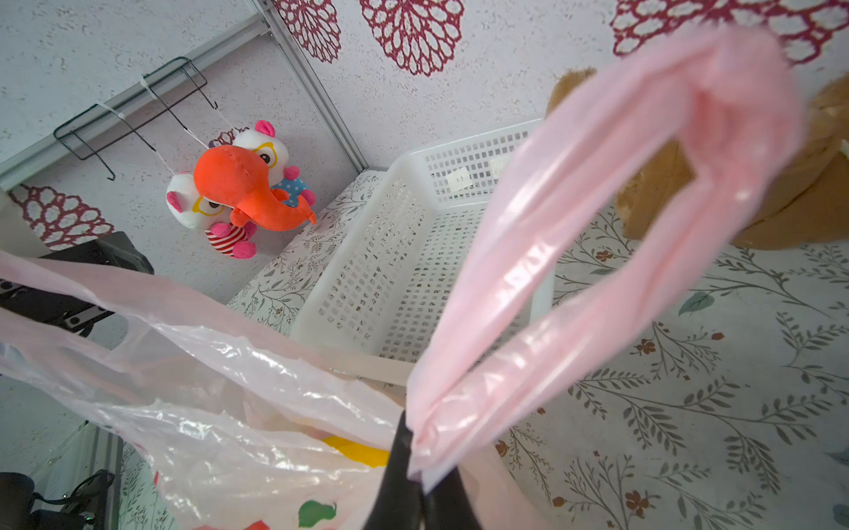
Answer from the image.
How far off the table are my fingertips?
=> 205 millimetres
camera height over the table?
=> 298 millimetres
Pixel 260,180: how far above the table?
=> 161 millimetres
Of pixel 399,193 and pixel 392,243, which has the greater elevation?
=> pixel 399,193
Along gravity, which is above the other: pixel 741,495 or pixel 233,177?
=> pixel 233,177
